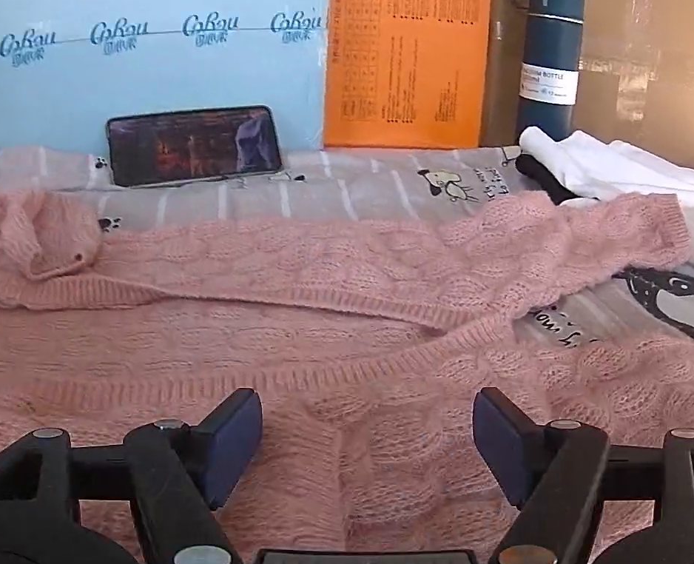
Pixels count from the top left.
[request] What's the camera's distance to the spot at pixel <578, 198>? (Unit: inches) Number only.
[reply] 15.2
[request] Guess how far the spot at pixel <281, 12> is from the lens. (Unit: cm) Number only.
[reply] 48.8
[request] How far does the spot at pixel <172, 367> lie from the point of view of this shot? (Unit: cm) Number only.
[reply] 21.4
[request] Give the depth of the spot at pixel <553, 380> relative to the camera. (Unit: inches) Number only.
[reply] 8.4
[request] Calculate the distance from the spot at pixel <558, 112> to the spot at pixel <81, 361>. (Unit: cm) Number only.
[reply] 54.0
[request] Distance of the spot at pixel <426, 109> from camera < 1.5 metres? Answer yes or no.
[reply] yes
